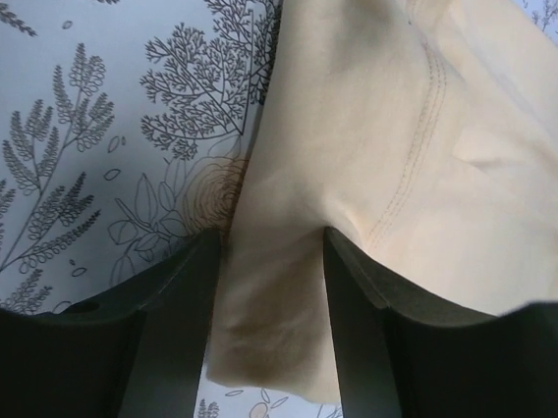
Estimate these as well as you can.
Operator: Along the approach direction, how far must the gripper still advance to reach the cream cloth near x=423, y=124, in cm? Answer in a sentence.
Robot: Along the gripper's pointing direction, the cream cloth lies ahead of the fingertips by 3.4 cm.
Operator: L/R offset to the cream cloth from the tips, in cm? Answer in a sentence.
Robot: The off-center distance of the cream cloth from the gripper centerline is 6.0 cm to the right.
